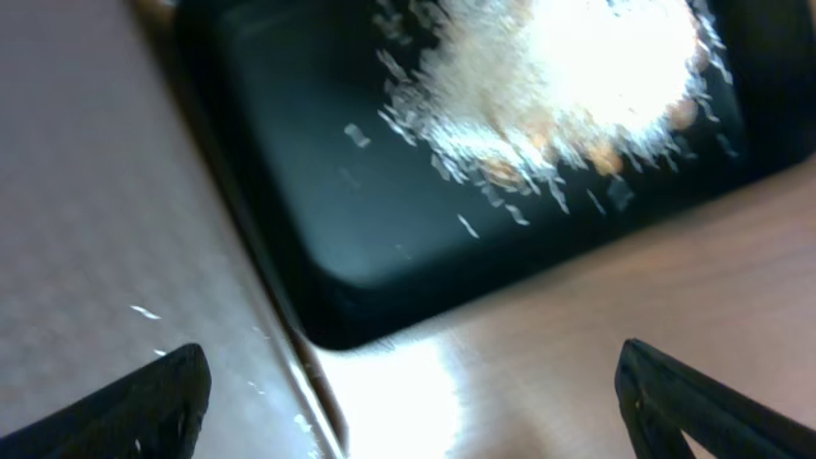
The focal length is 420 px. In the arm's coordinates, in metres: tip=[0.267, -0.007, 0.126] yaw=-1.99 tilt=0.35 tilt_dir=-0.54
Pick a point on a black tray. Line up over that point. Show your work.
Black tray: pixel (372, 260)
Going straight down, the gripper lands at: (394, 270)
Offset right in the image: about -0.012 m
Offset up in the image: about 0.005 m
Image right, in the arm's axes = (cos(yaw), sin(yaw)) = (cos(-1.99), sin(-1.99)) = (-0.407, -0.913)
Image up, in the arm's axes = (-sin(yaw), cos(yaw)) = (0.913, -0.407)
Move = offset right * image right + offset up * image up = -0.012 * (-0.407, -0.913) + 0.005 * (0.913, -0.407) = (0.009, 0.009) m
Target = tip + move = (0.267, -0.007) + (0.009, 0.009) = (0.276, 0.002) m
Distance to move = sqrt(0.009^2 + 0.009^2) = 0.013 m
Lined up already (within 0.02 m)? 0.013 < 0.02, so yes
